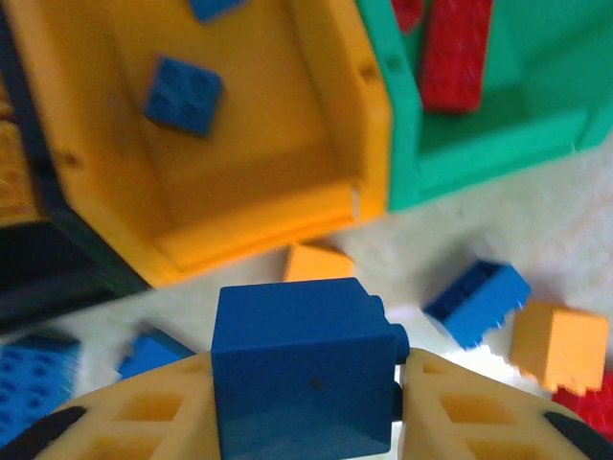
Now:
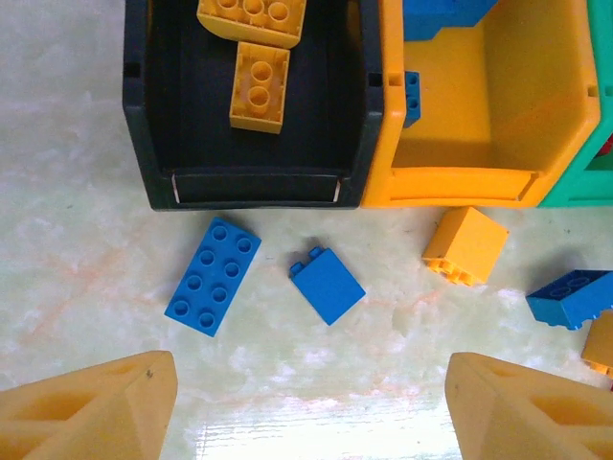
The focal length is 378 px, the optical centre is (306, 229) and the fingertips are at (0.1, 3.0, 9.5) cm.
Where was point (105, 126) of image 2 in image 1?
out of view
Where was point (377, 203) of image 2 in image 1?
[170, 279]
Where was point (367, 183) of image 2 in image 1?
[134, 268]
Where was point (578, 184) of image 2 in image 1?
[426, 174]
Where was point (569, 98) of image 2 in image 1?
[349, 84]
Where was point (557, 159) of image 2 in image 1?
[369, 163]
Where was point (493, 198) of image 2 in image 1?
[325, 223]
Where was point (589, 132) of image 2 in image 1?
[386, 124]
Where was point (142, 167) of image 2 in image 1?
out of view
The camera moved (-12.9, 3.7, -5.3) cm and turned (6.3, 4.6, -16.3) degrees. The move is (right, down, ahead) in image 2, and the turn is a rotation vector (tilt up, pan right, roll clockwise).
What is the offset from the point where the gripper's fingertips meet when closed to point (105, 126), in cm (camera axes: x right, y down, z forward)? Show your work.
In image 1: out of view, so can't triangulate
Estimated depth ≈ 23.7 cm
Right of the camera ≈ -12.7 cm
Down from the camera ≈ -6.6 cm
Offset = (right, down, depth) - fingertips = (-12.7, -6.6, 23.7) - (0.1, 3.0, 9.5) = (-12.8, -9.6, 14.2) cm
Between the fingers? no
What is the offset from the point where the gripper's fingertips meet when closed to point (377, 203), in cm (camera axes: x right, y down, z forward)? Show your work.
In image 1: (170, 279)
Lens distortion: small
Corrected for the turn = (170, 279) rotated by (-6.3, -4.6, 16.3) degrees = (117, 277)
Shift in x = 117 - 377 = -260 px
Pixels from centre = 117 - 306 = -189 px
Depth = (focal length * move right - pixels from centre * move ahead) / shift = (378 * (-12.9) - (-189) * (-5.3)) / (-260) = (-4876.2 - 1001.7) / (-260) = -5877.9 / (-260) = 22.6 cm
Right of the camera = (x - centre x) * depth / focal length = (377 - 306) * 22.6 / 378 = 4.2 cm
Down from the camera = (y - centre y) * depth / focal length = (203 - 229) * 22.6 / 378 = -1.6 cm
Offset = (right, down, depth) - fingertips = (4.2, -1.6, 22.6) - (0.1, 3.0, 9.5) = (4.1, -4.6, 13.1) cm
Between the fingers? no
